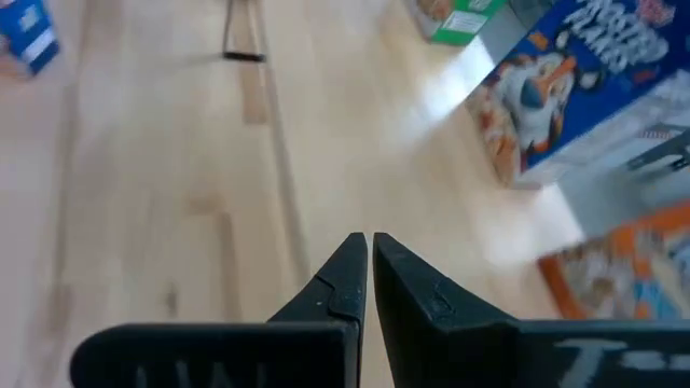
the depth at point (x=659, y=248), in meters? Tell me briefly.

Roughly 0.151 m from the viewpoint.

distance point (x=642, y=372) and point (x=332, y=250)
Report lengths in meters. Tell me briefly.

Looks like 0.129 m.

Need to know if point (x=676, y=264) is further from the camera than point (x=416, y=119).

nope

Checking: how far is point (x=332, y=250) from my camera right now, in meters? Tell me briefly.

Around 0.160 m.

what depth is point (x=642, y=372) at
Report lengths in meters. Tell me briefly.

0.036 m, roughly.

